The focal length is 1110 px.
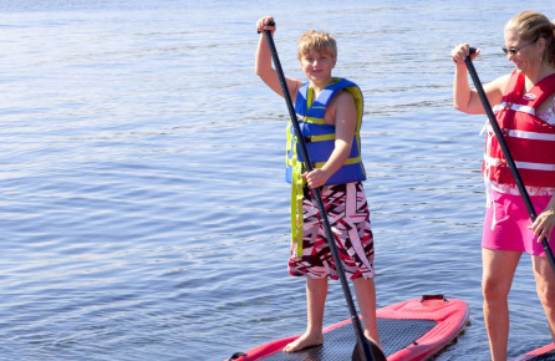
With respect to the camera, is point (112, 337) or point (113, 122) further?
point (113, 122)

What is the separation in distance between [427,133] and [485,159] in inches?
421

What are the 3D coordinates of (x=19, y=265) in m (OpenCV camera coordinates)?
(-2.40, 0.80, 10.54)

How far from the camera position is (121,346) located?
27.0 feet

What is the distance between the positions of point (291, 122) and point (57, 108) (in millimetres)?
14904

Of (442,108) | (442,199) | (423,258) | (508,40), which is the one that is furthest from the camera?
(442,108)

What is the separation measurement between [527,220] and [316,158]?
1472 mm

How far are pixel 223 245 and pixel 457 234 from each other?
7.62 ft

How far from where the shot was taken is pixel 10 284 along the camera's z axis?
32.5 ft

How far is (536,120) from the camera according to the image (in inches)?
225

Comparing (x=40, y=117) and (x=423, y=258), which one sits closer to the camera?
(x=423, y=258)

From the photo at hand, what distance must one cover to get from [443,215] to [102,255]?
3597 mm

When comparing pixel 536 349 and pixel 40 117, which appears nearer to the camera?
pixel 536 349

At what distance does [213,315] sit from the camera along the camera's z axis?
8.87 meters

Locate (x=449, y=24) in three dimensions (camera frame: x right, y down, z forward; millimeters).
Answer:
(5414, -4909, 34953)

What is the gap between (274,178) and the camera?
14169mm

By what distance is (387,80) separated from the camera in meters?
22.7

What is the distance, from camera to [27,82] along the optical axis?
24.8 meters

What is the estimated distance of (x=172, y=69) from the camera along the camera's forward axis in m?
26.6

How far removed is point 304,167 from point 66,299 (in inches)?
136

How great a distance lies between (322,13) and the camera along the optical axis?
4239 cm

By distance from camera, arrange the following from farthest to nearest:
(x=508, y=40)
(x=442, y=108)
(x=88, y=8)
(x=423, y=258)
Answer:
(x=88, y=8)
(x=442, y=108)
(x=423, y=258)
(x=508, y=40)

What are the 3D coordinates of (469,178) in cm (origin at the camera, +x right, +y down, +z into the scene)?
(237, -3, 1363)
